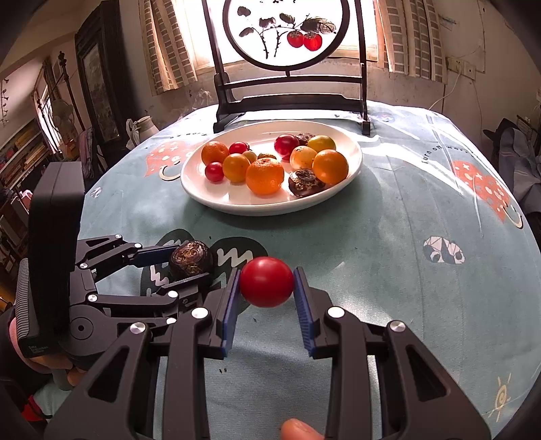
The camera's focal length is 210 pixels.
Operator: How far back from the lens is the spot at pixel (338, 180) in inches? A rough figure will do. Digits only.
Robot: 8
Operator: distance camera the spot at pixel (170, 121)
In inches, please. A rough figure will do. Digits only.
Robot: 49
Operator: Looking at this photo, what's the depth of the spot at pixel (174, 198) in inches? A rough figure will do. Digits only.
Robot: 11
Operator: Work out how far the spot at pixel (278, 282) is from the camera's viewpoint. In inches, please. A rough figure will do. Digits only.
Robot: 4
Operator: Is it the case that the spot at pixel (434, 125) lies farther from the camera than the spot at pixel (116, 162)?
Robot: no
